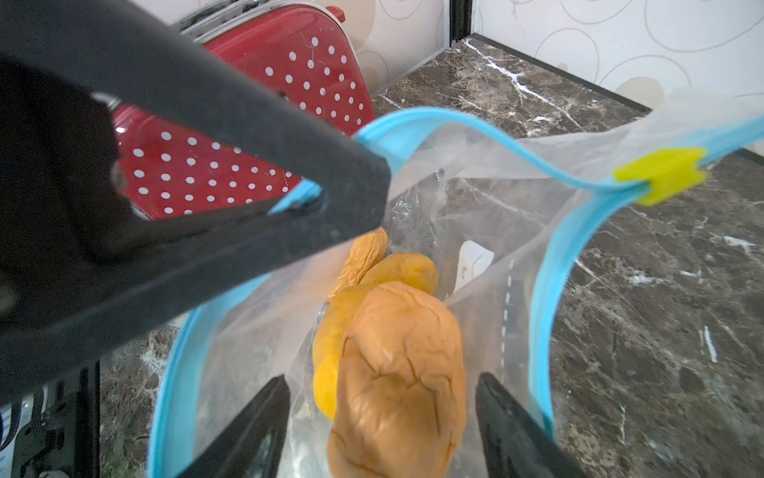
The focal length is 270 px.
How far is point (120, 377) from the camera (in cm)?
30.8
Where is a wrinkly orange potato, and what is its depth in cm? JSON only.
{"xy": [401, 414], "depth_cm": 9.5}
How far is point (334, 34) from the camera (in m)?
0.243
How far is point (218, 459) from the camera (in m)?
0.061
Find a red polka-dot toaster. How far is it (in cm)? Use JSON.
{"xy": [282, 42], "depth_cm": 22.1}
